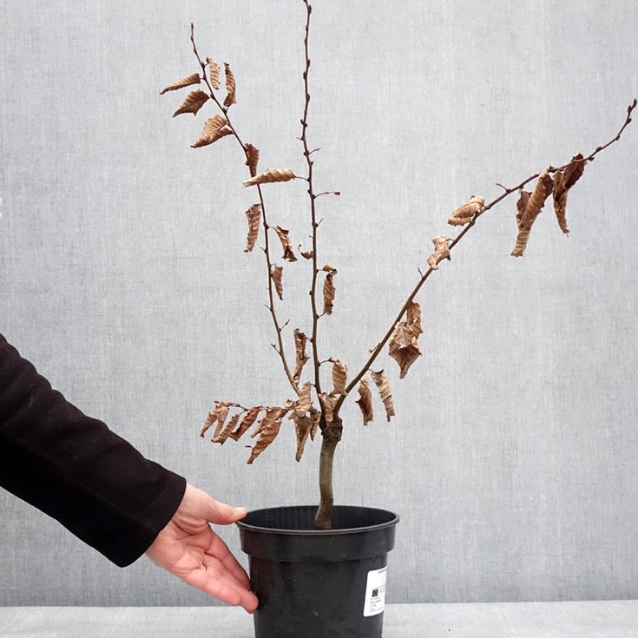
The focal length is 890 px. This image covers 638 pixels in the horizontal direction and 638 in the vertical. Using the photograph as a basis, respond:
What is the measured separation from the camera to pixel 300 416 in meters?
1.05

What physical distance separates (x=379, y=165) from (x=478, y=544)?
0.62m

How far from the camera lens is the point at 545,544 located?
55.3 inches

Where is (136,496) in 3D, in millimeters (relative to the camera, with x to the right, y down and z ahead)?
(-200, 195, 975)

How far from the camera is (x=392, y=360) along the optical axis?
1.41 metres

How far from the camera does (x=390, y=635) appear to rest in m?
1.22

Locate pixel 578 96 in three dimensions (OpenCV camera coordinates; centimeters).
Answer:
(41, -35, 142)

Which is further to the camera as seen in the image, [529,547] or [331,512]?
[529,547]

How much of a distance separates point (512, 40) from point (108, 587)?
1.07 m

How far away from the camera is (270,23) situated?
142 cm

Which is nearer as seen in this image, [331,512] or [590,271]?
[331,512]

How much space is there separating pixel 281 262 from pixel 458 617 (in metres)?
0.60

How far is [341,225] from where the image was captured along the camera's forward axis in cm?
142

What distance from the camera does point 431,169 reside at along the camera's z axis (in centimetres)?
142

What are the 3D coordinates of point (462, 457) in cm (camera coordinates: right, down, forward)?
(23, 22, 140)

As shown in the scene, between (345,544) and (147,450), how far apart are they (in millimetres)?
455

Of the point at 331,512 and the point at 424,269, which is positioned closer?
the point at 331,512

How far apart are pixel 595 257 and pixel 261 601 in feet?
2.45

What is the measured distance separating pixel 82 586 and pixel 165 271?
51 centimetres

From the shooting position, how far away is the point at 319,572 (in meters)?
1.05

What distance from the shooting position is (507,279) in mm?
1413
